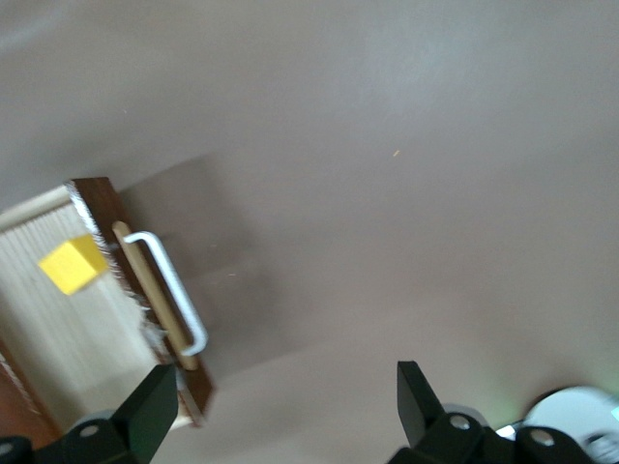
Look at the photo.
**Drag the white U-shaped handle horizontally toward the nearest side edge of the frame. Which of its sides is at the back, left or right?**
right

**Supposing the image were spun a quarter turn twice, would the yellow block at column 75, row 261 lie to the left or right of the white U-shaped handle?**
right

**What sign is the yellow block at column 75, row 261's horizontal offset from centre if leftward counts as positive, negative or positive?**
positive

